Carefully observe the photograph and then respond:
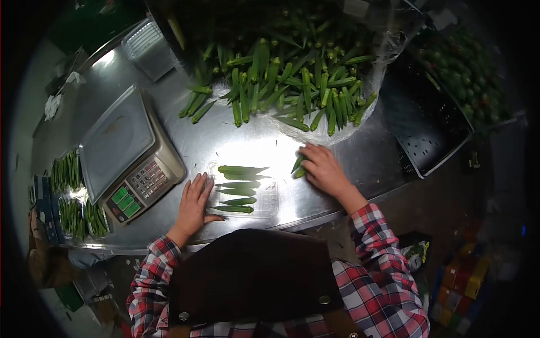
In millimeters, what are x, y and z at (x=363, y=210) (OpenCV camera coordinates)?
(204, 93, 347)

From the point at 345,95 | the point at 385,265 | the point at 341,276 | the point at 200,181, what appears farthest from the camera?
the point at 345,95

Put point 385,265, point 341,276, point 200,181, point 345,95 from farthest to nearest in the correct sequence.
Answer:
point 345,95 > point 200,181 > point 385,265 > point 341,276

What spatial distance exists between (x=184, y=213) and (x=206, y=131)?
0.786 feet

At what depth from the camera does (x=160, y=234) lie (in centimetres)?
40.9

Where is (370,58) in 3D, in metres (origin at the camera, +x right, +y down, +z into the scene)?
(0.281, -0.319, 0.365)

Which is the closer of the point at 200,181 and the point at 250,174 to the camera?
the point at 200,181

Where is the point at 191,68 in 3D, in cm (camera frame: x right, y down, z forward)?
(-24.0, -29.7, 40.5)

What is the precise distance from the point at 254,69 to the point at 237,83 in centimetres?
6.1

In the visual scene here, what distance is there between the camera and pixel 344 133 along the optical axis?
497 mm

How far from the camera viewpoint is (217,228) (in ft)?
1.474

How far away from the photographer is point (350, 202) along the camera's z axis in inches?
14.56

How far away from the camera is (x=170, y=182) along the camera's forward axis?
415mm

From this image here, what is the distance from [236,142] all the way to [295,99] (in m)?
0.208

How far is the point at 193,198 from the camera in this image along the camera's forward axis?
38.2 centimetres

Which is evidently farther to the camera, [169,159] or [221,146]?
[221,146]

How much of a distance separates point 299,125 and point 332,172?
0.174m

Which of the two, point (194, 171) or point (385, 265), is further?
point (194, 171)

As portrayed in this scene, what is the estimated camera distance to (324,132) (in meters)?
0.488

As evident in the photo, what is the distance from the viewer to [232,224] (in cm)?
45.0

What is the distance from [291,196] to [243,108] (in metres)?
0.272

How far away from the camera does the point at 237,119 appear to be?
0.461 metres

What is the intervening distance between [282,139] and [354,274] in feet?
1.259
